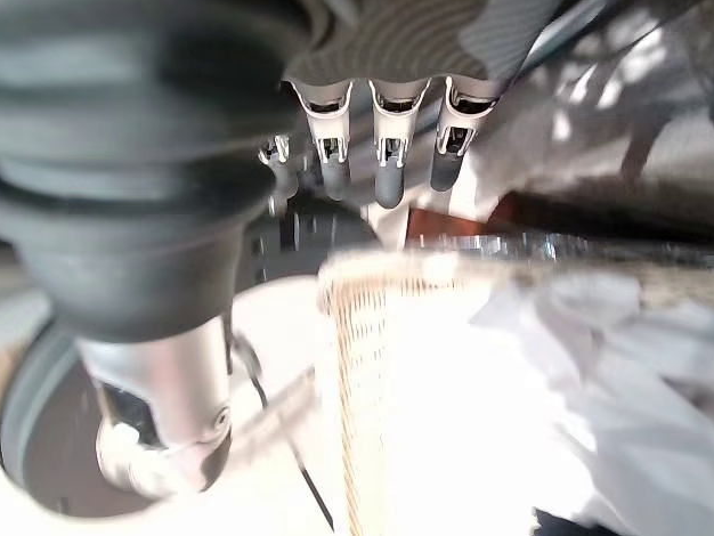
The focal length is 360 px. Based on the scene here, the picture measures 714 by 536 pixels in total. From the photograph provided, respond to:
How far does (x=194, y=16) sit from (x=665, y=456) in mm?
263

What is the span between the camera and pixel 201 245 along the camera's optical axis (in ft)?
0.210

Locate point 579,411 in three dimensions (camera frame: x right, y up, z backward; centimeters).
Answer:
(13.4, -8.6, -21.8)

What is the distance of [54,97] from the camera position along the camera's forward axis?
0.044 metres

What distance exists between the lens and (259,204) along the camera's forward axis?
6.9cm

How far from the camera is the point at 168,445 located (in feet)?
0.296

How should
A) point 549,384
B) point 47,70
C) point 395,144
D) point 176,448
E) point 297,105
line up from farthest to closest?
point 549,384, point 395,144, point 176,448, point 297,105, point 47,70

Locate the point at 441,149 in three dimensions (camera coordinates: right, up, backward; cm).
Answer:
(3.6, 5.0, -15.8)

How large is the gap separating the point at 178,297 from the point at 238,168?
27 mm

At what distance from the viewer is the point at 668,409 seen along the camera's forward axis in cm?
19.0

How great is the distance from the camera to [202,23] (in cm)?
4.4

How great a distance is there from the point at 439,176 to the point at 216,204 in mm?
131

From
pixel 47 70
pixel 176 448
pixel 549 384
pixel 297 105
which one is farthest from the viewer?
pixel 549 384

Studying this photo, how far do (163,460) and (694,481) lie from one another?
0.243 metres

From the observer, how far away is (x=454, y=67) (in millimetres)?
86

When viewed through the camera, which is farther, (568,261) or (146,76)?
(568,261)

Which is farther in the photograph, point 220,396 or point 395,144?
point 395,144

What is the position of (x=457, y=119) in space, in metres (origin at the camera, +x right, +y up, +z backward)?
(0.035, 0.052, -0.132)

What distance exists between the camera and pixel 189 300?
7.0 cm

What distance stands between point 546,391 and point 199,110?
25.0 centimetres

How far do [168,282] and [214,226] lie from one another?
0.014m

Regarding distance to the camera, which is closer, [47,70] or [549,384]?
[47,70]

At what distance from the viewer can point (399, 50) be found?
7.5cm
